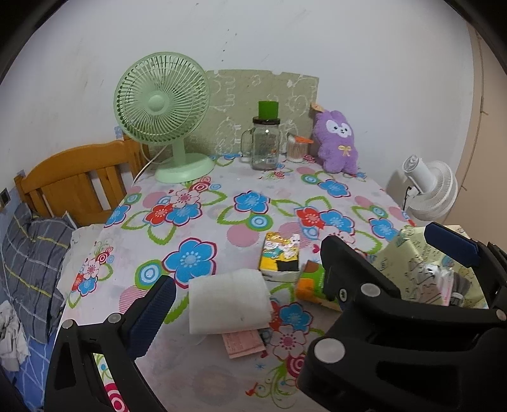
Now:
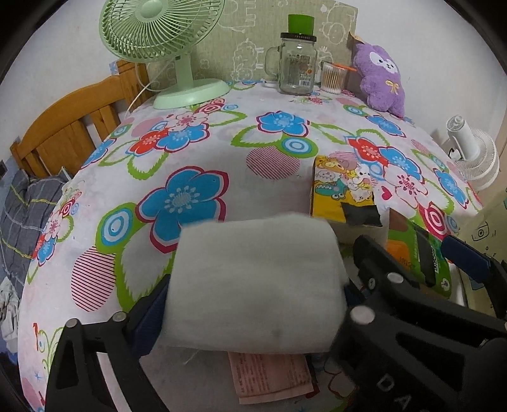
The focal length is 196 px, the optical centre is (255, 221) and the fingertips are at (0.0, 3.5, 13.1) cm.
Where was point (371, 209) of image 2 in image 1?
[294, 262]
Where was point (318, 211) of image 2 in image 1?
[263, 265]
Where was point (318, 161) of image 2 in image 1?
[268, 235]
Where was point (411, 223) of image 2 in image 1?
[323, 267]
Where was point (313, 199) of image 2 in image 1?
[261, 259]
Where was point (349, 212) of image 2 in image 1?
[280, 265]
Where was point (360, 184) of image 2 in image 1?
[291, 248]
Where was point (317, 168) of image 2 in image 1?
[266, 240]
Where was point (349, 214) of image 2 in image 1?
[279, 266]
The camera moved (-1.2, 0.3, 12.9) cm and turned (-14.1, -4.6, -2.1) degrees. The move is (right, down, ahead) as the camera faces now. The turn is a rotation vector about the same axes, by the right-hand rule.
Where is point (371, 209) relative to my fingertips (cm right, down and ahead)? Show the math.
Match in image 1: (294, 262)
Lens distortion: too large to triangulate
Depth: about 12.2 cm
Right of the camera: about 8.3 cm
Down from the camera: about -0.9 cm
Offset = (right, down, depth) - fingertips = (8.3, -0.9, 12.2) - (0.0, 3.5, 13.1) = (8.3, -4.4, -0.9) cm
Would the fingertips close on that exact spot? no
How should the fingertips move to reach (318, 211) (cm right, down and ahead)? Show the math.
Match in image 1: (263, 265)
Lens distortion: too large to triangulate
Depth: about 12.0 cm
Right of the camera: about 4.0 cm
Down from the camera: about -0.7 cm
Offset = (right, down, depth) - fingertips = (4.0, -0.7, 12.0) - (0.0, 3.5, 13.1) = (4.0, -4.2, -1.1) cm
Would the fingertips close on that exact spot? no
